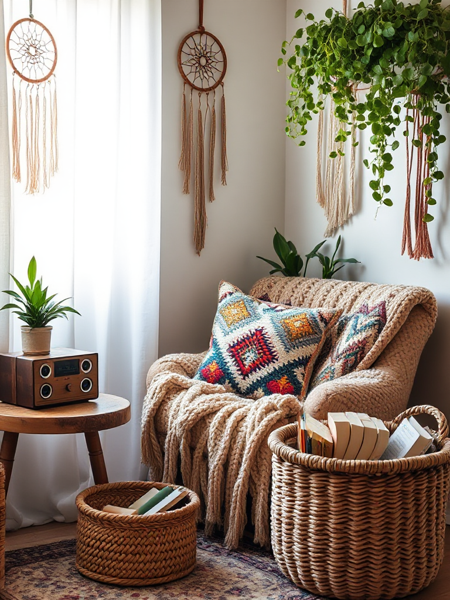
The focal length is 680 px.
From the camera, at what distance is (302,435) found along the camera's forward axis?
170cm

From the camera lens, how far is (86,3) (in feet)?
8.06

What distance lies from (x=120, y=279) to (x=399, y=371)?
3.54 feet

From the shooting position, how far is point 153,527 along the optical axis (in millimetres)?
1746

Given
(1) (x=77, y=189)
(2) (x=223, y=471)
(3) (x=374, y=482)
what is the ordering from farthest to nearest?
(1) (x=77, y=189)
(2) (x=223, y=471)
(3) (x=374, y=482)

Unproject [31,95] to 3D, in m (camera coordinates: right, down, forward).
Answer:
(-0.66, -0.70, 2.33)

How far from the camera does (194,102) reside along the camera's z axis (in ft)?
9.31

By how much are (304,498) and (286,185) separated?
181 centimetres

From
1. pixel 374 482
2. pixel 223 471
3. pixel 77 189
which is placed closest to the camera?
pixel 374 482

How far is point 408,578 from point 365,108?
1.46 metres

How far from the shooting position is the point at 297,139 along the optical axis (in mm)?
3100

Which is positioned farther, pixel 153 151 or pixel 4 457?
pixel 153 151

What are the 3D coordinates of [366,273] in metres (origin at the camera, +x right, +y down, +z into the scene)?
(0.56, -0.11, 2.71)

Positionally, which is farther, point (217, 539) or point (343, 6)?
point (343, 6)

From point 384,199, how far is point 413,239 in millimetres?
207

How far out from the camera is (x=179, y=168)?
9.20 feet

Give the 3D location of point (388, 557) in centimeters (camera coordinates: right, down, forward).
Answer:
(39, 61, 161)

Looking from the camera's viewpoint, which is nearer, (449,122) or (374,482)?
(374,482)

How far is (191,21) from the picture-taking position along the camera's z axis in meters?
2.82

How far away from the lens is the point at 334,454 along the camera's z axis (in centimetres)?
169

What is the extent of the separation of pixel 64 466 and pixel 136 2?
5.68 feet

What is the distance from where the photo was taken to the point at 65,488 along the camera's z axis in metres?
2.43

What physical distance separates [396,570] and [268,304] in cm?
106
